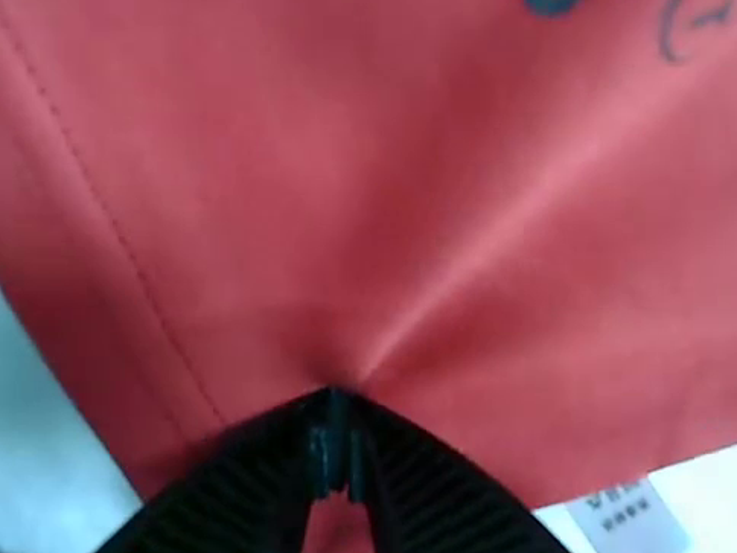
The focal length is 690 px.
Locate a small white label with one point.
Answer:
(632, 527)

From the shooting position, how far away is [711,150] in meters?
0.121

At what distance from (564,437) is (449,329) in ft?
0.127

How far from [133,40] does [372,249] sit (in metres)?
0.048

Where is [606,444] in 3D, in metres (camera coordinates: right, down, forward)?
(0.051, 0.036, 0.145)

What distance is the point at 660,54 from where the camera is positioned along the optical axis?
4.38 inches

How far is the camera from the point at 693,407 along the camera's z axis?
0.143m

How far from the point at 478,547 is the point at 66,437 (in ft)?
0.243

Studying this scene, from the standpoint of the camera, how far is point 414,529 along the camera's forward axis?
0.092m

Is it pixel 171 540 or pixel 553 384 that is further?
pixel 553 384

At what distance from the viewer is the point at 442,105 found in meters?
0.110

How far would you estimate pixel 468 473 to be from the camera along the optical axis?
10.3 centimetres

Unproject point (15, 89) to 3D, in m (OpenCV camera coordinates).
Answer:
(-0.049, -0.026, 0.098)

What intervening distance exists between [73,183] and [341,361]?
5.3cm

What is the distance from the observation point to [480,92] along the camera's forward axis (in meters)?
0.110

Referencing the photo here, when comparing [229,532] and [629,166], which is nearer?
[229,532]

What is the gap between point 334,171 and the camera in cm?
11.1
